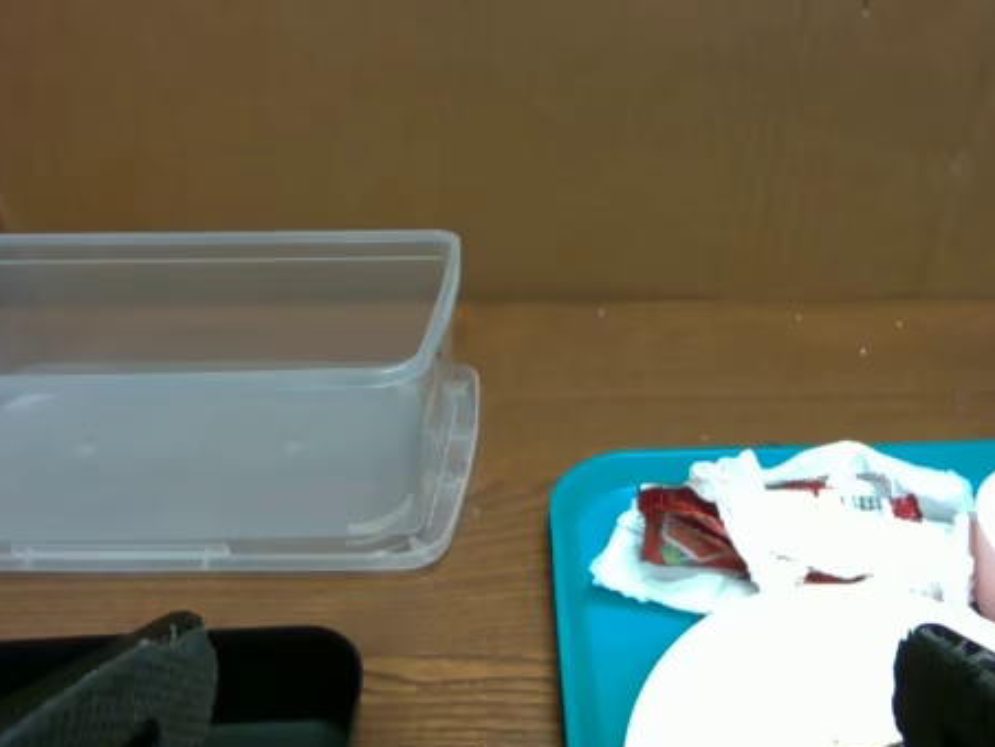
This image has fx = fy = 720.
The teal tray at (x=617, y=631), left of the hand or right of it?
Right
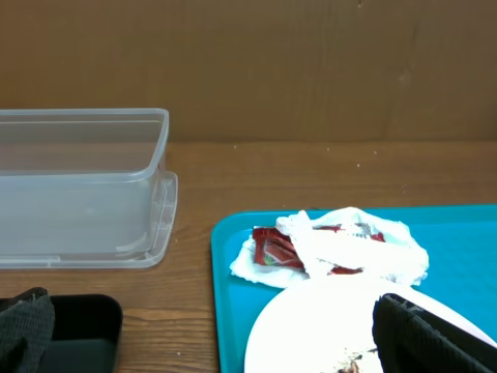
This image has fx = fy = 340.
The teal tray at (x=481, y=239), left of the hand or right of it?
Right
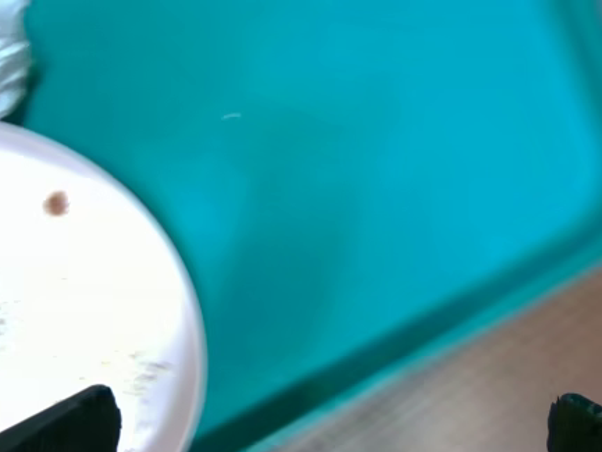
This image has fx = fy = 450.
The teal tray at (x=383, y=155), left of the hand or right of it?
Right
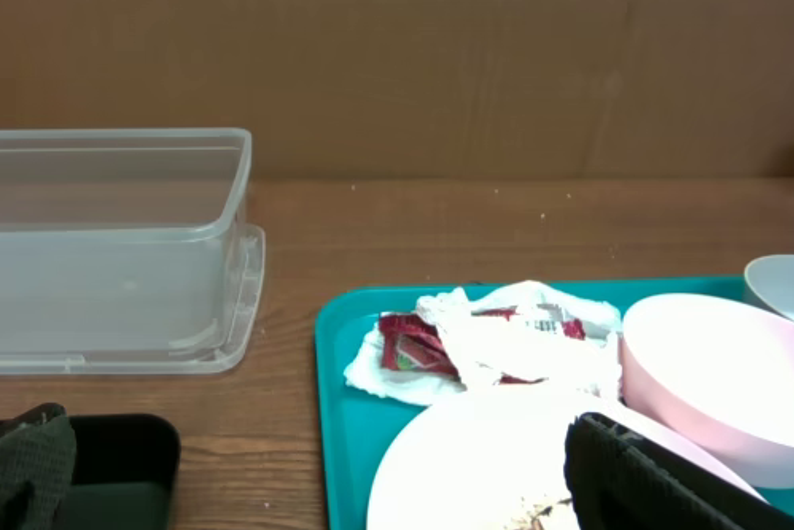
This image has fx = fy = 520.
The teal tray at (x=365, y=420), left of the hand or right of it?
Right
